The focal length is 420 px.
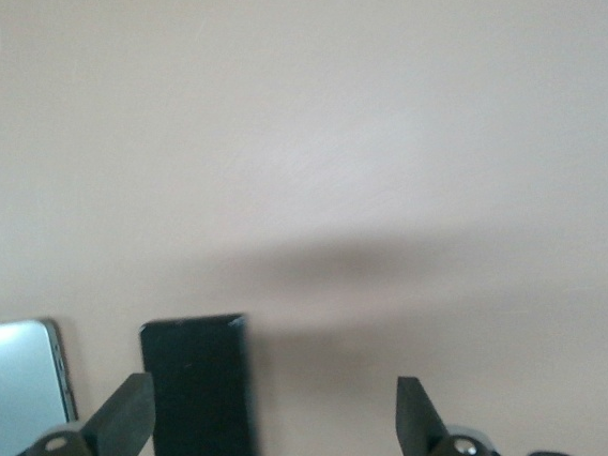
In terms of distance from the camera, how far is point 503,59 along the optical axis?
0.822 feet

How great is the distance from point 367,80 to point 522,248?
142 millimetres

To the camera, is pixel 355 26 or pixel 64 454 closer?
pixel 64 454

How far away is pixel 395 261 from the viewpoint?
26.3 centimetres

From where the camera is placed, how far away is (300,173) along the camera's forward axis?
26.6cm

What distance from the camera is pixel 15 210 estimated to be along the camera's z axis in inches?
11.27

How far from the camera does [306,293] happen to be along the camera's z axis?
27.0 cm

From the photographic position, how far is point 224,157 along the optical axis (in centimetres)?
27.0

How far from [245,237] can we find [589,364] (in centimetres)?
23.1

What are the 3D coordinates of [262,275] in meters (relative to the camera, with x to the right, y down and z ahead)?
(-0.027, 0.031, 0.272)

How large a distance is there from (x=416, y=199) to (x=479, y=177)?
0.040m

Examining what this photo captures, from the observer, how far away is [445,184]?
0.845ft

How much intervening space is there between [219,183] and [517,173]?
187 mm

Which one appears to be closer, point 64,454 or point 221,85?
point 64,454

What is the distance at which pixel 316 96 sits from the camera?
0.263 metres

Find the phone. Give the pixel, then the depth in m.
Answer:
[200,400], 0.275 m

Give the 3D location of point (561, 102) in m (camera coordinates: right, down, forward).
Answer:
(0.156, -0.076, 0.249)

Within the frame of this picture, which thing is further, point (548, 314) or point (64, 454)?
point (548, 314)
